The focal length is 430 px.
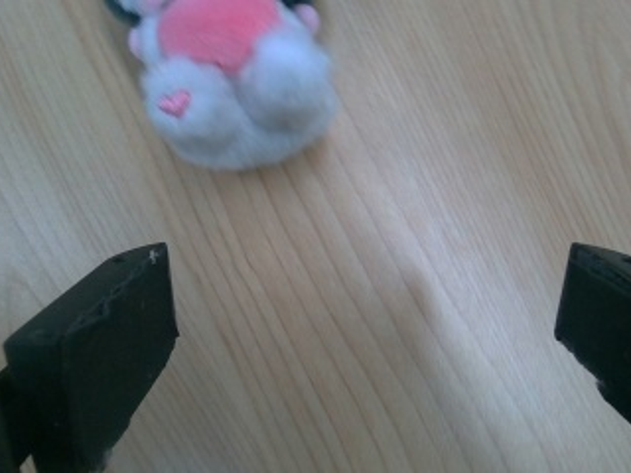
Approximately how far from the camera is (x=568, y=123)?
15.8cm

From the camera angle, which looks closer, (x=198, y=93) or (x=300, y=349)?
(x=198, y=93)

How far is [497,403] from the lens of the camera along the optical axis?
147 mm

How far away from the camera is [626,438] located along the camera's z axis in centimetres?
14.5

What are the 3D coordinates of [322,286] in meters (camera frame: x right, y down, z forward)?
(0.003, 0.018, 0.151)

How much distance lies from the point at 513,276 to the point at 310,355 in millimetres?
78

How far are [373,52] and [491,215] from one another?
7.5 cm

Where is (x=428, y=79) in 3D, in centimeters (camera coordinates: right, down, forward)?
(4.3, -5.9, 16.0)

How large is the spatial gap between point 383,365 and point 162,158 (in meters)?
0.108

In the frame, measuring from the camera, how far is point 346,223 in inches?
6.05

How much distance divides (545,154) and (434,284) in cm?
6.4

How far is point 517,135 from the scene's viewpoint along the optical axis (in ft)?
0.516

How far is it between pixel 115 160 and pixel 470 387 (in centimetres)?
14.9

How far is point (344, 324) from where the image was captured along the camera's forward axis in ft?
0.492

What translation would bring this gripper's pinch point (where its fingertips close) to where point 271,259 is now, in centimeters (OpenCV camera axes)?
(-2.7, 0.2, 4.0)

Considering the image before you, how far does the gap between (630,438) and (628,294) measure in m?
0.112

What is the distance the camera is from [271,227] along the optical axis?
0.504 ft

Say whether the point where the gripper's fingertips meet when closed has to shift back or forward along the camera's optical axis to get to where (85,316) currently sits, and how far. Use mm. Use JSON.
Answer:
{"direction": "back", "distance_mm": 47}

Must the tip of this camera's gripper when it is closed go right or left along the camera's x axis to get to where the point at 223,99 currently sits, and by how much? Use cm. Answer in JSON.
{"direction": "left", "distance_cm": 3.7}

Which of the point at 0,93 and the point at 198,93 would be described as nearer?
the point at 198,93

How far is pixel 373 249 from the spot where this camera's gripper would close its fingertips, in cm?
4.2

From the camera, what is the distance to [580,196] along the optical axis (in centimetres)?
15.5

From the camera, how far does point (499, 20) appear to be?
0.533ft

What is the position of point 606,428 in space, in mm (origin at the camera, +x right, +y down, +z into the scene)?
(101, 67, 146)
